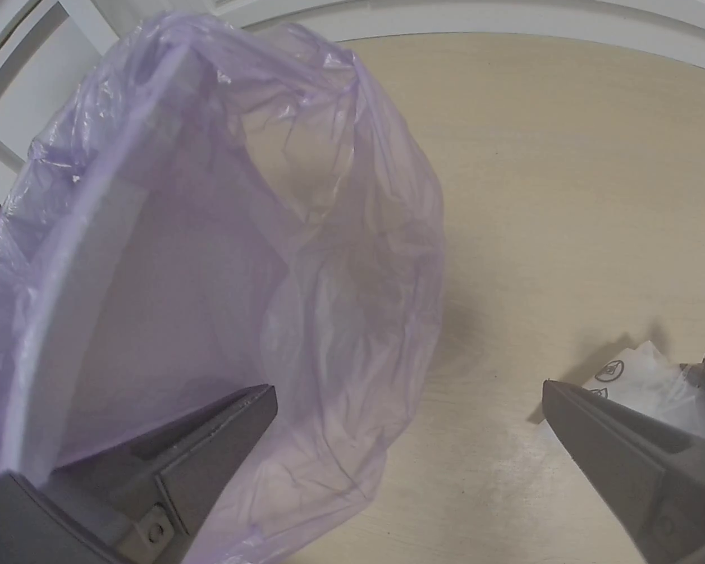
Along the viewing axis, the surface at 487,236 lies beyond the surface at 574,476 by 0.089 metres.
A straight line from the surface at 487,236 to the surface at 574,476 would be 0.230 metres long.
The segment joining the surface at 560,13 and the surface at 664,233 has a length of 0.396 metres.
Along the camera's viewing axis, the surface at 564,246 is 0.229 metres out.
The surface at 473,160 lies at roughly 0.292 metres from the camera.
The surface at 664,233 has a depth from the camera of 0.189 metres.
